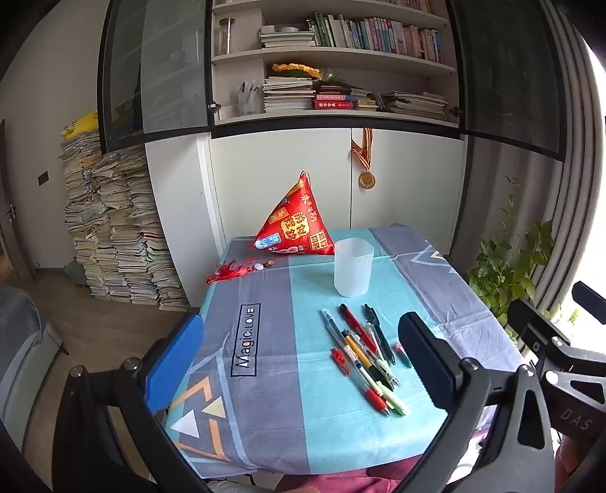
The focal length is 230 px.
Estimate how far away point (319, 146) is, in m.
0.775
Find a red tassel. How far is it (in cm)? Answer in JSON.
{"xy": [224, 272], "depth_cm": 52.4}
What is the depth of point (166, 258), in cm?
100.4
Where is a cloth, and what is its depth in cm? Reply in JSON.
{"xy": [261, 398], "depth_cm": 26.5}
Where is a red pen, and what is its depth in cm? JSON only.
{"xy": [344, 310], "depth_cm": 40.3}
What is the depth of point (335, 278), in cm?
46.4
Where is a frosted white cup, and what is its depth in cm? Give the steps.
Position in the image: (352, 280)
Endpoints: (353, 296), (354, 238)
Size in the image = sqrt((354 - 353)^2 + (296 - 238)^2) = 58 px
Real size: about 11.6 cm
Distance = focal length * real size / size in the image = 230 * 11.6 / 58 = 46.0 cm
